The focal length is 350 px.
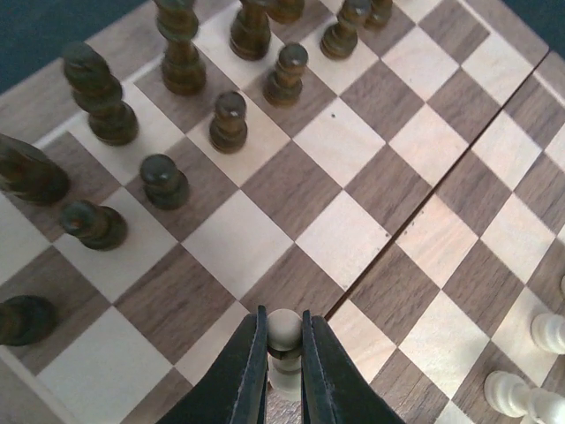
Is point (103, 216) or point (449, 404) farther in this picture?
point (449, 404)

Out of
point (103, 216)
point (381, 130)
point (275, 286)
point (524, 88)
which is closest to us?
point (103, 216)

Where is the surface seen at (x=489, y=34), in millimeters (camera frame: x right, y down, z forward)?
(107, -93, 177)

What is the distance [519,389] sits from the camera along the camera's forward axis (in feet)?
0.423

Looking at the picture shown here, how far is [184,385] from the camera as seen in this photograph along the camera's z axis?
11.7 cm

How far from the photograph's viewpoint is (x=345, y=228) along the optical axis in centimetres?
14.0

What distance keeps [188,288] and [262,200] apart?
43mm

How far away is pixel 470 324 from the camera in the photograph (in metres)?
0.142

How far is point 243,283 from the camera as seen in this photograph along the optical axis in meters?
0.128

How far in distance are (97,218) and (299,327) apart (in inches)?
2.64

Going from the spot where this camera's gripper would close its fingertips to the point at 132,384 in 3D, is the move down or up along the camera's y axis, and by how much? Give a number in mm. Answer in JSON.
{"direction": "down", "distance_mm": 24}

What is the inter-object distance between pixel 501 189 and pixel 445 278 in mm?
53

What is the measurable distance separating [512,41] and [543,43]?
20 millimetres

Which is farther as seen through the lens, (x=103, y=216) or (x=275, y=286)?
(x=275, y=286)

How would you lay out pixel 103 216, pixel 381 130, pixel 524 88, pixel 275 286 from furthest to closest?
pixel 524 88
pixel 381 130
pixel 275 286
pixel 103 216

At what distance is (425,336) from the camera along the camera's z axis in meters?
0.137

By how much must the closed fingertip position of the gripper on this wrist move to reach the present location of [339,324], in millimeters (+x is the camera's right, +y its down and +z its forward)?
(21, 9, 36)

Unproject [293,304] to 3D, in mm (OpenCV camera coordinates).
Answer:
(4, 34, 130)

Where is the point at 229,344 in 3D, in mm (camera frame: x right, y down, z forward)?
(-11, 27, 73)

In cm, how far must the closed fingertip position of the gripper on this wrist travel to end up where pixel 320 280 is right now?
4.1

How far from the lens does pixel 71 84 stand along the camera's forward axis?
0.098 meters

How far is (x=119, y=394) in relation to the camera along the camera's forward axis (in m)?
0.113

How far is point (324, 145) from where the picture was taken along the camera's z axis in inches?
5.75

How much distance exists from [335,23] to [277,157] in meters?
0.064

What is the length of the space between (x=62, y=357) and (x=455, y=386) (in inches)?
5.67

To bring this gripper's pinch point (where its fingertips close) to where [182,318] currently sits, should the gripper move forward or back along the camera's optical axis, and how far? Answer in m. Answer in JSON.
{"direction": "forward", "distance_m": 0.026}
